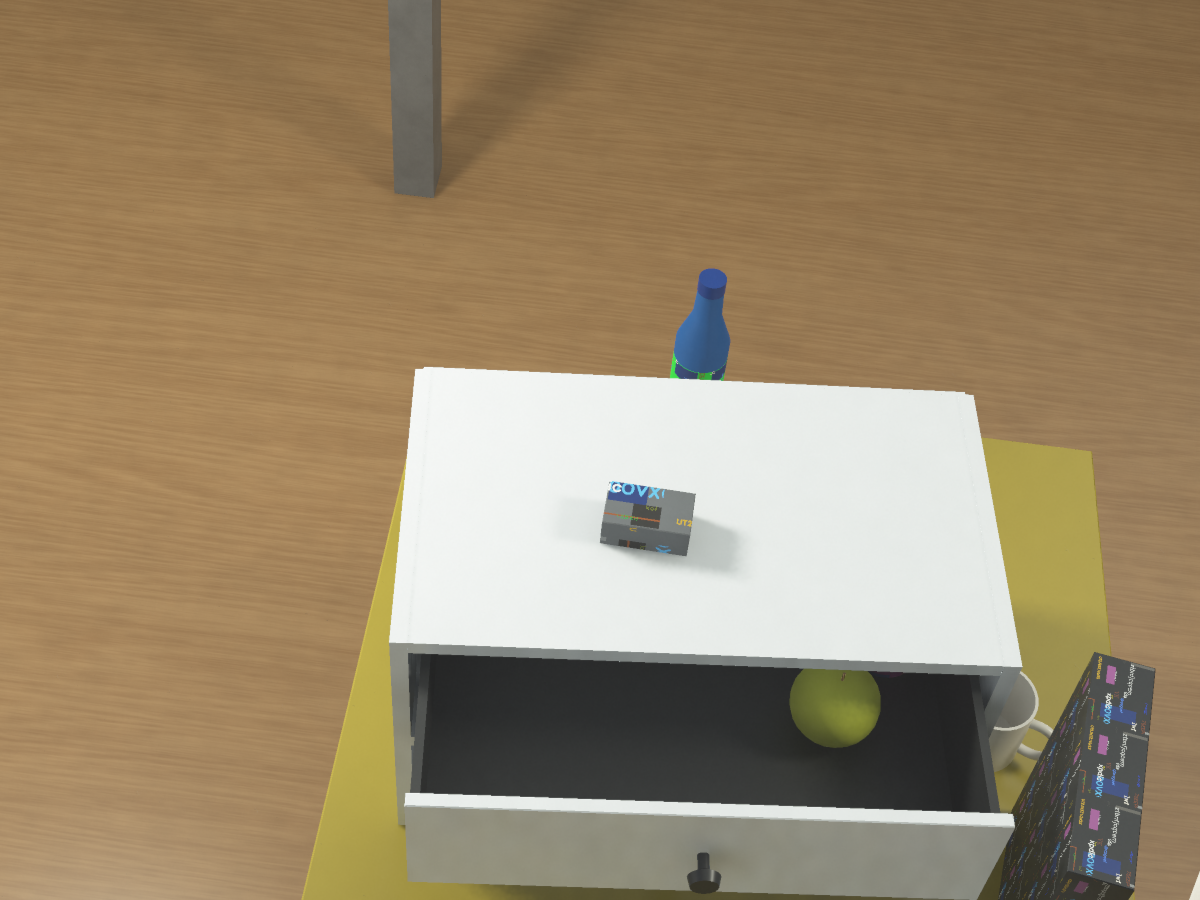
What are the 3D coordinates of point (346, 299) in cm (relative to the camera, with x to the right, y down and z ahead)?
(-43.4, -25.8, 296.0)

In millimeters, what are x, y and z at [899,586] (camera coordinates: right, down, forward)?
(257, 117, 1481)

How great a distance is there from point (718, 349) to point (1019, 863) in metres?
0.63

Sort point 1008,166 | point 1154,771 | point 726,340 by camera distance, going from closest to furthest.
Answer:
1. point 726,340
2. point 1154,771
3. point 1008,166

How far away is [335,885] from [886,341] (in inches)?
65.71

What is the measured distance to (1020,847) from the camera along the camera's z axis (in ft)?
5.23

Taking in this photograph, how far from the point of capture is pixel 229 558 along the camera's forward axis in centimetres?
260.0

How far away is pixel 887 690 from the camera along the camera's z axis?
5.207ft

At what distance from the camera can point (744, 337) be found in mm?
2965

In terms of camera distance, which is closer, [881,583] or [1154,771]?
[881,583]

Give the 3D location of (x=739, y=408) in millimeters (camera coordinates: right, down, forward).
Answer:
(129, -38, 1599)

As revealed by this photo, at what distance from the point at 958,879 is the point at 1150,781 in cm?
114.4

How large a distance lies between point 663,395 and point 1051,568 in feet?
1.84

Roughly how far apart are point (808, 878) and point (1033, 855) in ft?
0.74

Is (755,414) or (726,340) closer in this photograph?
(755,414)

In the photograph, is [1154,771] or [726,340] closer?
[726,340]

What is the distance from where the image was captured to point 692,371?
1898mm

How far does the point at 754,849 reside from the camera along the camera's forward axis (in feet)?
4.56

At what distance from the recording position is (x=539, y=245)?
3077mm

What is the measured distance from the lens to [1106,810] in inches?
54.59

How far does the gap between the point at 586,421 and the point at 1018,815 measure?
0.56 meters

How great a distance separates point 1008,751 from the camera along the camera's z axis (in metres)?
1.71

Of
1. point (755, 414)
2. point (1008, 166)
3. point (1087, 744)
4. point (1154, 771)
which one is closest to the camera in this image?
point (1087, 744)
